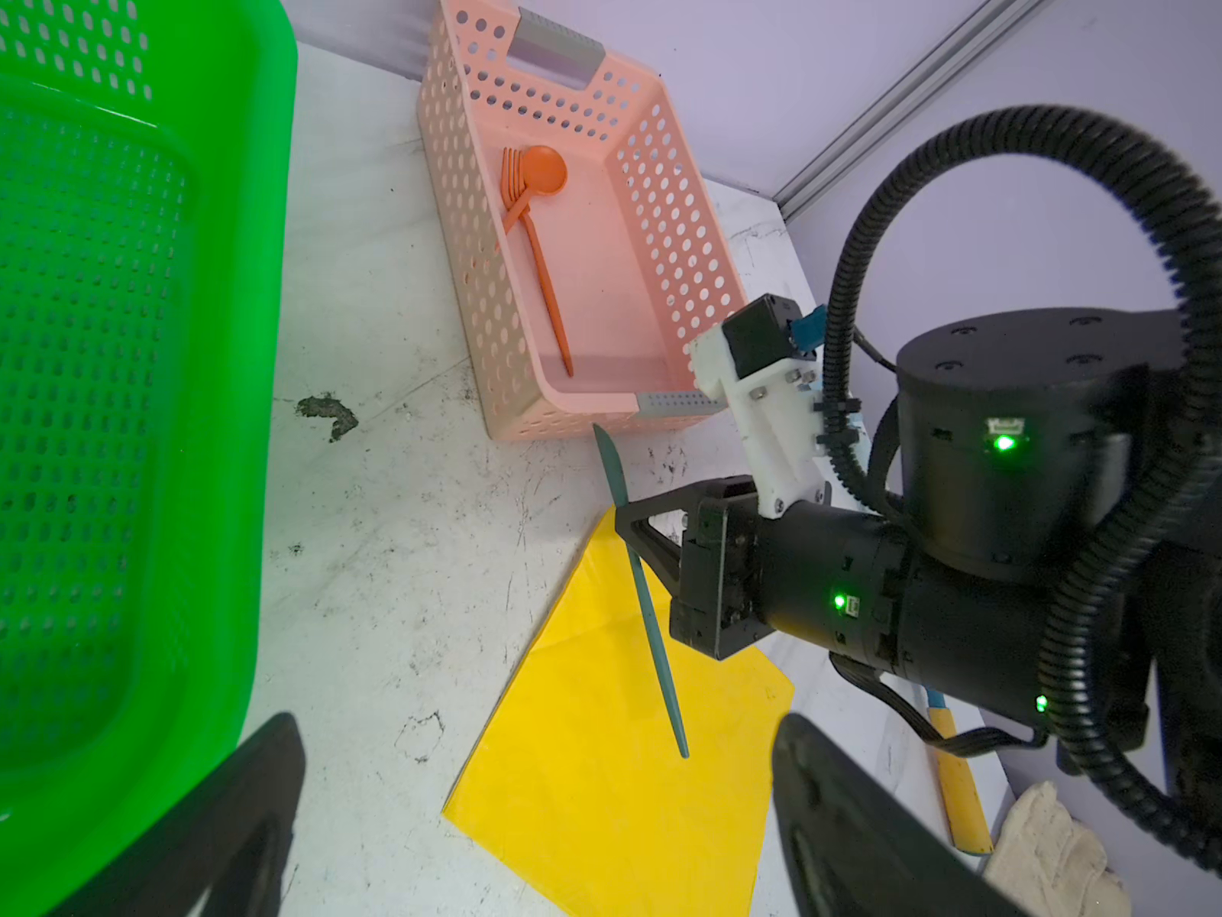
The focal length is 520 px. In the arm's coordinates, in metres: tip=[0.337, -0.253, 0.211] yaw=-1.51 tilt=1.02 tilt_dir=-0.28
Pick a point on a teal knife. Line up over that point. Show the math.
Teal knife: at (605, 441)
Spot straight below the gripper: (344, 740)
Error right in the picture ≈ 0.135 m
Error up in the picture ≈ 0.164 m
Picture right, in the arm's axes = (cos(yaw), sin(yaw)) = (cos(-1.51), sin(-1.51)) = (0.061, -0.998)
Picture up, in the arm's axes = (-sin(yaw), cos(yaw)) = (0.998, 0.061)
Move = error right × picture right + error up × picture up = 0.135 × (0.061, -0.998) + 0.164 × (0.998, 0.061) = (0.172, -0.125) m
Goal = tip + move = (0.337, -0.253) + (0.172, -0.125) = (0.509, -0.378) m
Length of the move = √(0.172² + (-0.125)²) = 0.213 m
Lined up before the move (within 0.02 m)? 0.213 ≥ 0.02, so no
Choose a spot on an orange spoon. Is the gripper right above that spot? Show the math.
Orange spoon: at (538, 160)
Spot straight below the gripper: (344, 740)
Error right in the picture ≈ 0.086 m
Error up in the picture ≈ 0.397 m
Picture right, in the arm's axes = (cos(yaw), sin(yaw)) = (cos(-1.51), sin(-1.51)) = (0.061, -0.998)
Picture up, in the arm's axes = (-sin(yaw), cos(yaw)) = (0.998, 0.061)
Move = error right × picture right + error up × picture up = 0.086 × (0.061, -0.998) + 0.397 × (0.998, 0.061) = (0.401, -0.062) m
Goal = tip + move = (0.337, -0.253) + (0.401, -0.062) = (0.738, -0.315) m
Length of the move = √(0.401² + (-0.062)²) = 0.406 m
Lined up (within 0.02 m)? 0.406 ≥ 0.02, so no
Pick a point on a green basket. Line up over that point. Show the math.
Green basket: at (55, 147)
Spot straight below the gripper: (344, 740)
Error right in the picture ≈ -0.185 m
Error up in the picture ≈ 0.255 m
Picture right, in the arm's axes = (cos(yaw), sin(yaw)) = (cos(-1.51), sin(-1.51)) = (0.061, -0.998)
Picture up, in the arm's axes = (-sin(yaw), cos(yaw)) = (0.998, 0.061)
Move = error right × picture right + error up × picture up = -0.185 × (0.061, -0.998) + 0.255 × (0.998, 0.061) = (0.243, 0.200) m
Goal = tip + move = (0.337, -0.253) + (0.243, 0.200) = (0.580, -0.053) m
Length of the move = √(0.243² + 0.200²) = 0.315 m
Lined up before the move (within 0.02 m)? 0.315 ≥ 0.02, so no
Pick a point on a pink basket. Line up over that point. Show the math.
Pink basket: at (645, 281)
Spot straight below the gripper: (344, 740)
Error right in the picture ≈ 0.204 m
Error up in the picture ≈ 0.340 m
Picture right, in the arm's axes = (cos(yaw), sin(yaw)) = (cos(-1.51), sin(-1.51)) = (0.061, -0.998)
Picture up, in the arm's axes = (-sin(yaw), cos(yaw)) = (0.998, 0.061)
Move = error right × picture right + error up × picture up = 0.204 × (0.061, -0.998) + 0.340 × (0.998, 0.061) = (0.352, -0.183) m
Goal = tip + move = (0.337, -0.253) + (0.352, -0.183) = (0.689, -0.436) m
Length of the move = √(0.352² + (-0.183)²) = 0.397 m
Lined up before the move (within 0.02 m)? 0.397 ≥ 0.02, so no
